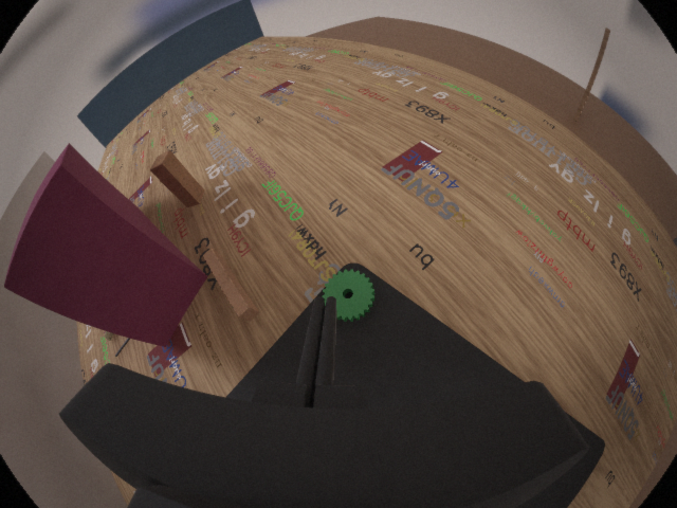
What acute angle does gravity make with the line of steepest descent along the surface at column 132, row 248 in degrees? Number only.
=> 0
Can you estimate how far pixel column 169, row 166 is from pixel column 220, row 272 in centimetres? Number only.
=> 14.5
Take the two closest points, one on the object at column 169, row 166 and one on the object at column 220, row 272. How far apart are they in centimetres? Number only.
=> 9.8
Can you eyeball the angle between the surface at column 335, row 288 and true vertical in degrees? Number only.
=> 90
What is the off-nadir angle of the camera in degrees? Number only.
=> 28
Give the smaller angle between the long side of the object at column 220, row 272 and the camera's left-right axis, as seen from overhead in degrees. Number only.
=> 47
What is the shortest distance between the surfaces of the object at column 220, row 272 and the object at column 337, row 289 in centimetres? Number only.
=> 5.8
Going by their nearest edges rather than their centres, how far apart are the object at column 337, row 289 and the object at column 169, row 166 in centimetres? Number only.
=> 20.9
